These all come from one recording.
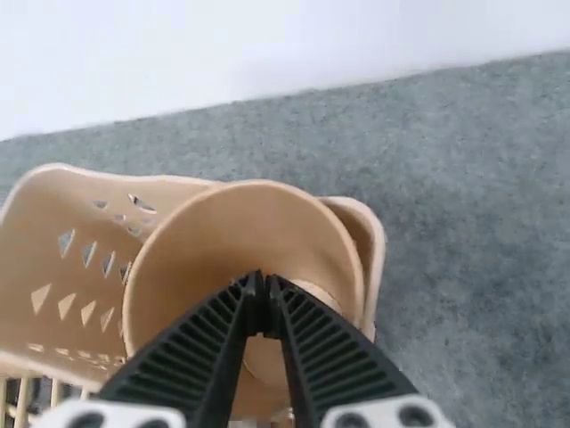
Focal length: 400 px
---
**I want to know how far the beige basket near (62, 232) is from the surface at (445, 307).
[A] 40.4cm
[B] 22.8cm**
B

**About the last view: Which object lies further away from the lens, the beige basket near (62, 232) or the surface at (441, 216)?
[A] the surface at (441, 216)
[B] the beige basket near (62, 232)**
A

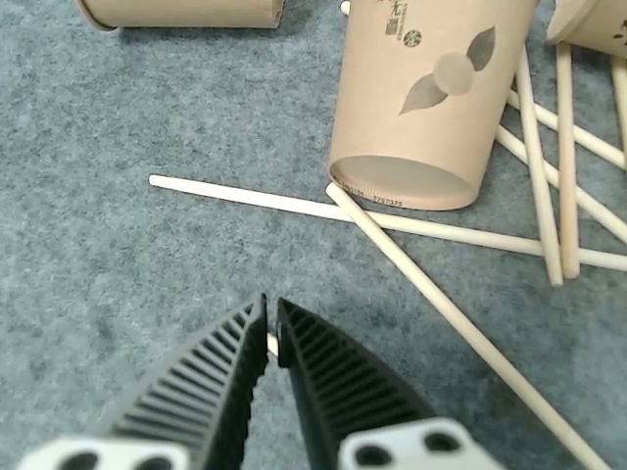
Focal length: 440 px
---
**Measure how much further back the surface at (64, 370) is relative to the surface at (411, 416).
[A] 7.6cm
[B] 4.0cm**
A

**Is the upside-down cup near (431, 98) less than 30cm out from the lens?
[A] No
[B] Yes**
B

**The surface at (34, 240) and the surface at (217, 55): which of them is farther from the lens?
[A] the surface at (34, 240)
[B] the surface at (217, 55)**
B

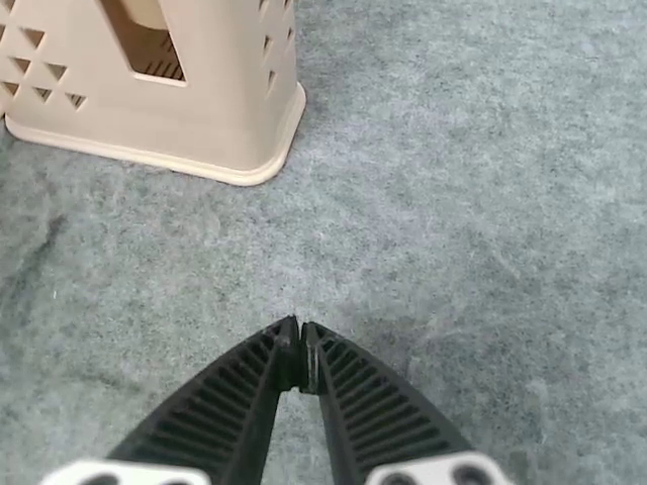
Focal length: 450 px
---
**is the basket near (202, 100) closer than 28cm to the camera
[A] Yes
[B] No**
A

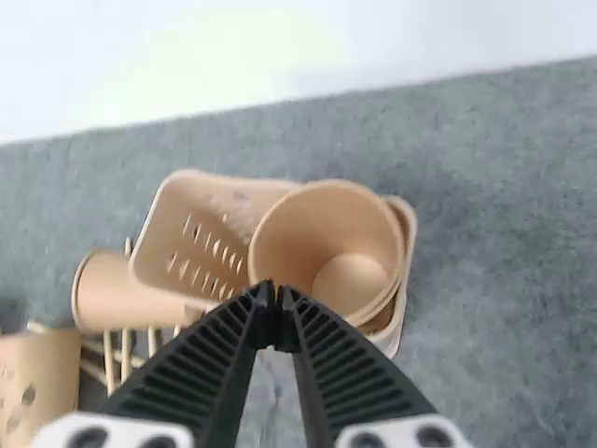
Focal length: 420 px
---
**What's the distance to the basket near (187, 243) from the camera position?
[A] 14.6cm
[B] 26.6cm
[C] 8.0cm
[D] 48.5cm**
B

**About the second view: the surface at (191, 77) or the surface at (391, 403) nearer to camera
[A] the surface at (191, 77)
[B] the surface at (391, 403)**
B

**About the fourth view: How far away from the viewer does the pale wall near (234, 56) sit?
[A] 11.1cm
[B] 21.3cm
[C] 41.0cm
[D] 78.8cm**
C

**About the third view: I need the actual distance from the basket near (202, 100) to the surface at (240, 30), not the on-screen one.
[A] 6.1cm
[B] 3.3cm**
B

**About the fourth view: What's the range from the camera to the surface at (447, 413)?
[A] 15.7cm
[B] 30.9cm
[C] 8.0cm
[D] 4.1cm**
B

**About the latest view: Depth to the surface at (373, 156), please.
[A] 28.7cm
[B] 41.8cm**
B

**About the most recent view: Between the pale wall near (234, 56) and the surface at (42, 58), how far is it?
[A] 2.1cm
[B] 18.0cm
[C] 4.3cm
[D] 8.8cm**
B

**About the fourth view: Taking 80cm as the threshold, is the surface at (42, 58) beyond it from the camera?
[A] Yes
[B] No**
B

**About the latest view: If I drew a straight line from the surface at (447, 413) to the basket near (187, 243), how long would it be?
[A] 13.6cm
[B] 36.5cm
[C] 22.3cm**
C

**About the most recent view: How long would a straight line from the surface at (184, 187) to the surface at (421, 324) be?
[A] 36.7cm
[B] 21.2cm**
B

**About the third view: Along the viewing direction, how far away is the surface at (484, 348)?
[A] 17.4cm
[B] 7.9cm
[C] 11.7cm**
A

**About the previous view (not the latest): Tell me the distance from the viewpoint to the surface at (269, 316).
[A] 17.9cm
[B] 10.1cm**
A

